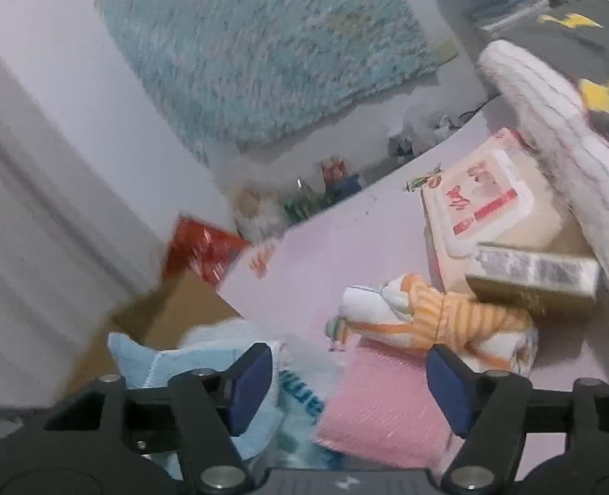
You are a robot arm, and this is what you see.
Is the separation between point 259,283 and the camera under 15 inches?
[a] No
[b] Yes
a
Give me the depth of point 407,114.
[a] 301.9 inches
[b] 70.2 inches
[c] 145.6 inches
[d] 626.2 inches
b
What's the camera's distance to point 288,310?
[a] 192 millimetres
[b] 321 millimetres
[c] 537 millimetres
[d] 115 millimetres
c
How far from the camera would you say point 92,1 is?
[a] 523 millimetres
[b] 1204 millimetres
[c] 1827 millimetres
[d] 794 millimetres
c
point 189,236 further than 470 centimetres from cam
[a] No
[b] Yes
a
